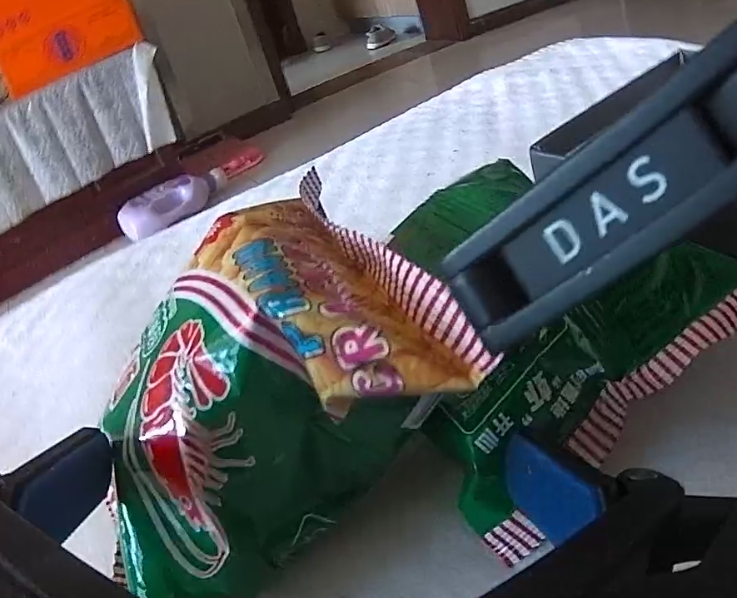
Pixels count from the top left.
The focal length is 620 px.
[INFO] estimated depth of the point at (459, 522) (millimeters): 171
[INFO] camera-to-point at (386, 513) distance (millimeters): 180
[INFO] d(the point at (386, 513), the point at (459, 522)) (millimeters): 23
